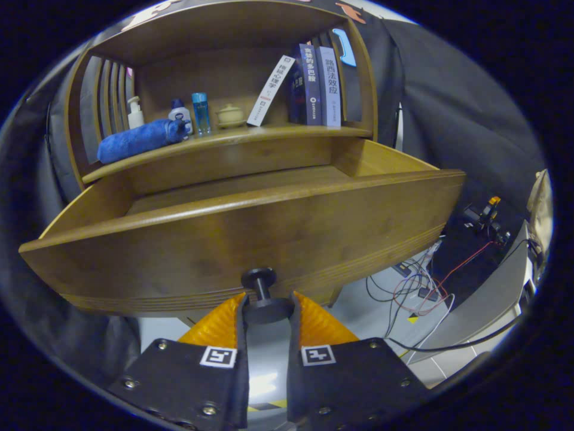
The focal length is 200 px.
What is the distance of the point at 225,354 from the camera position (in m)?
0.06

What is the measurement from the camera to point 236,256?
4.96 inches

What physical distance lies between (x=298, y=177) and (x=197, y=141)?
0.679 ft

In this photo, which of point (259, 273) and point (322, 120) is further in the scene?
point (322, 120)

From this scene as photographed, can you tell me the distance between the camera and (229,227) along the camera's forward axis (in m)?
0.11

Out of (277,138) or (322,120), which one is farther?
(322,120)

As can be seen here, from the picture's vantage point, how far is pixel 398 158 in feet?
0.84

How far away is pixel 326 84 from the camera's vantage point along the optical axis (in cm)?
31.4

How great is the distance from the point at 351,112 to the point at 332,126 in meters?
0.48

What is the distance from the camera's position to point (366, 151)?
1.057 ft

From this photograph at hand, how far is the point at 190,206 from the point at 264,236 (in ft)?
0.17

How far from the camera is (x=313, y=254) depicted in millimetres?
149

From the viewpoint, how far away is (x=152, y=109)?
1.333ft

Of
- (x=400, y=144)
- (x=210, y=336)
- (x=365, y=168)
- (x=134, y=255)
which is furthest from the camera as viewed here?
(x=400, y=144)

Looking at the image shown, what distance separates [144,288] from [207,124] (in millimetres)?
495

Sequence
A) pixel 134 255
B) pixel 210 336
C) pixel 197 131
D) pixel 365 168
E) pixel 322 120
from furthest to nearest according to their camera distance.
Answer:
pixel 197 131, pixel 322 120, pixel 365 168, pixel 134 255, pixel 210 336

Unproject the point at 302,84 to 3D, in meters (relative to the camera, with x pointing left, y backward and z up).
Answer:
(-0.043, -0.345, 0.337)

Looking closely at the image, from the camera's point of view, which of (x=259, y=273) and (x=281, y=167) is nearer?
(x=259, y=273)

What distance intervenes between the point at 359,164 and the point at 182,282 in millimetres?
361

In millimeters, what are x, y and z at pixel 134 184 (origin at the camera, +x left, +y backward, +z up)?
(336, -336, 84)

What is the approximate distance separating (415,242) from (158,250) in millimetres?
264

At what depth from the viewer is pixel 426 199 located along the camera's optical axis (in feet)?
0.54

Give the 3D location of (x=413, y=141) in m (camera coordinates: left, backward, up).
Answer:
(-0.707, -0.843, 0.472)
